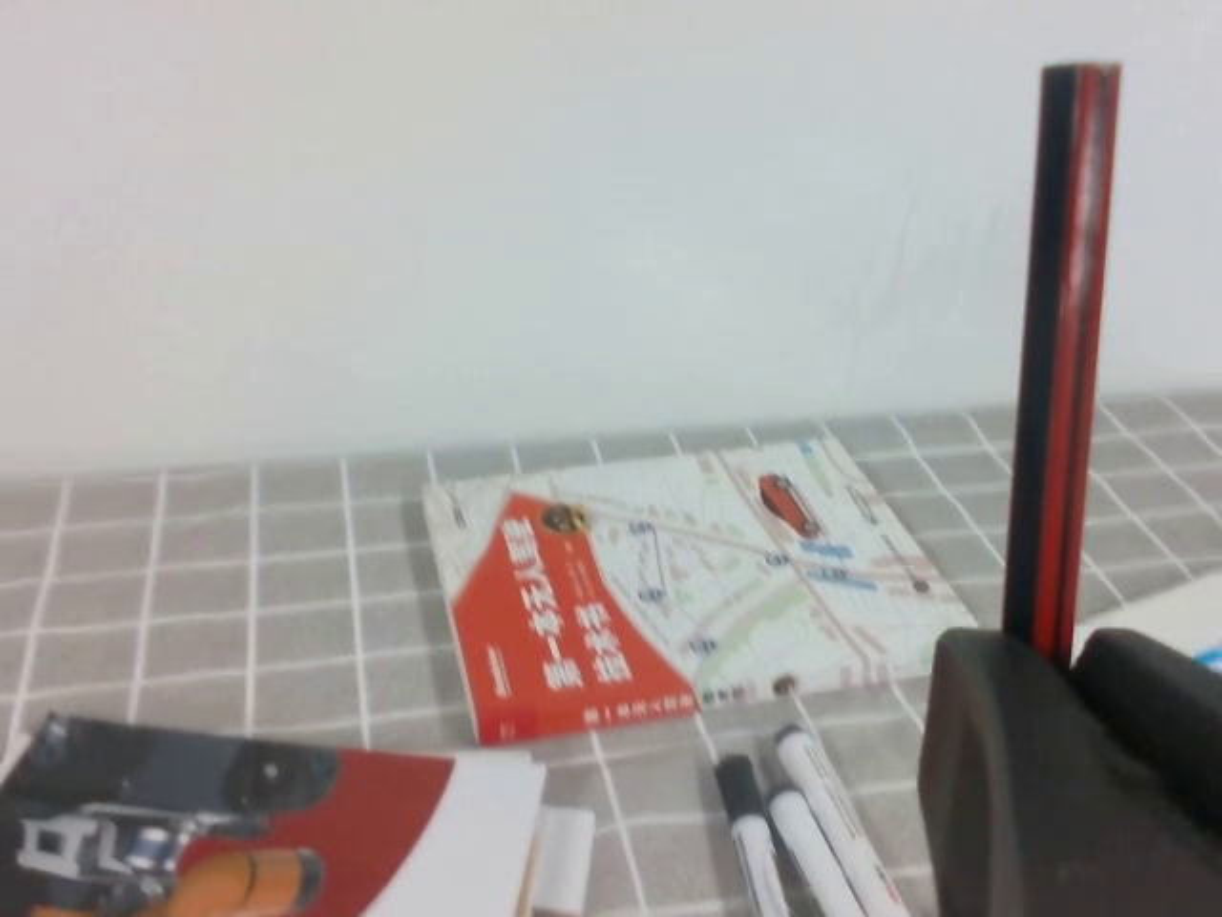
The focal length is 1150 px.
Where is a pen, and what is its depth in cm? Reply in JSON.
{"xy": [1060, 365], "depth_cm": 10.4}
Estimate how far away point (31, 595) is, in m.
0.565
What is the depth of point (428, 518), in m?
0.607
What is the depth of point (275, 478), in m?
0.656
